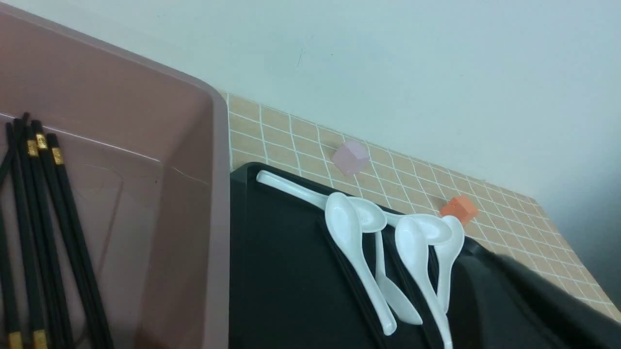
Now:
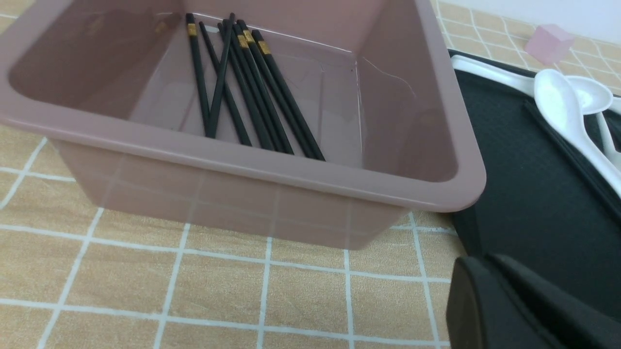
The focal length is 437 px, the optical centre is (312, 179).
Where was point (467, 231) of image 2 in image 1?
out of view
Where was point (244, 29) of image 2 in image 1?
[38, 132]
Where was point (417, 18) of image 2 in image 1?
[210, 160]
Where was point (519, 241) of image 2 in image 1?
out of view
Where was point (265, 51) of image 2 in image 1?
[57, 161]
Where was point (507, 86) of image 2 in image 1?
[306, 201]
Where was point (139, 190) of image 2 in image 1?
out of view
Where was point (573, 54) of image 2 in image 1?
[371, 164]
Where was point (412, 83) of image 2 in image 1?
[194, 227]
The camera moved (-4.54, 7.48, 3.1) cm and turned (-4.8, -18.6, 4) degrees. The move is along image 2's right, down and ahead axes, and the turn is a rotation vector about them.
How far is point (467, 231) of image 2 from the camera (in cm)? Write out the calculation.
Match in image 1: out of view, so can't triangulate
Depth ≈ 29.8 cm
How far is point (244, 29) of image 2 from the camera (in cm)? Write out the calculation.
Match in image 1: (38, 132)
Lens distortion: small
With the camera's turn undone = (38, 132) rotated by (4.8, 18.6, -4) degrees = (202, 115)
Disparity in y = 115 − 29 = 86 px
Pixels from centre = 115 − 179 = -64 px
Depth = (focal length × move down − pixels from centre × move ahead) ÷ disparity = (437 × 7.48 − (-64) × 3.1) ÷ 86 = (3268.76 − (-198.4)) ÷ 86 = 3467.16 ÷ 86 = 40.3 cm
